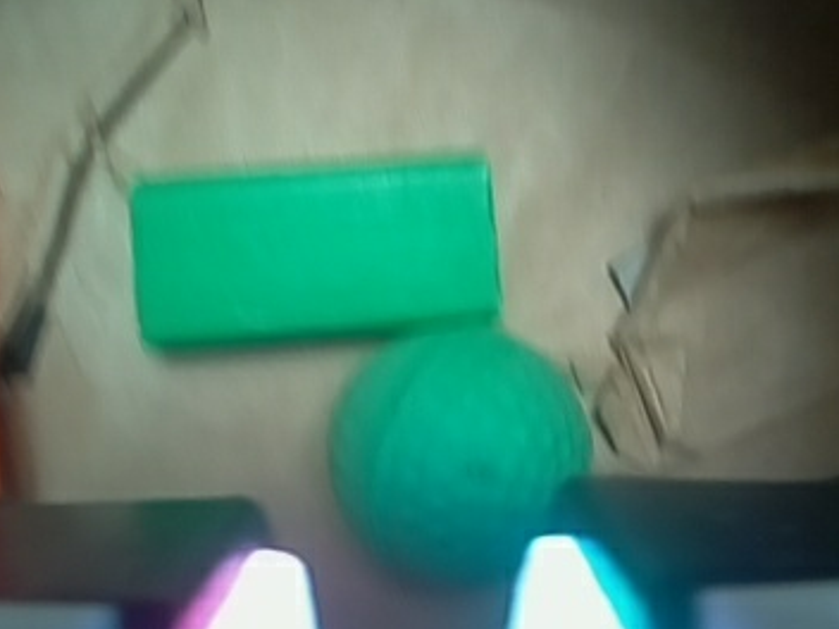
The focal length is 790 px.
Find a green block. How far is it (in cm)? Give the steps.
Position in the image: (315, 248)
Endpoints: (134, 269), (495, 240)
Size in the image = sqrt((495 - 134)^2 + (269 - 240)^2) = 362 px
Actual size: about 6.1 cm
Distance = focal length * actual size / size in the image = 790 * 6.1 / 362 = 13.3 cm
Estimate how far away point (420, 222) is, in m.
0.132
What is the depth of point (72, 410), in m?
0.142
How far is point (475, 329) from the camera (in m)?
0.131
